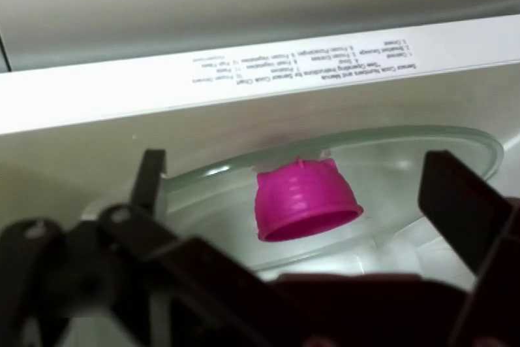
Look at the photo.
Q1. Vertically in the frame, which direction is the label at (x=369, y=58) from the pink cup at (x=305, y=200): down or up?
A1. up

Q2. To place the label at (x=369, y=58) at the horizontal centre of the image, should we move it left or right?
A2. left

Q3. Is a finger opening of 100 millimeters too small for the pink cup at (x=305, y=200)?
A3. no

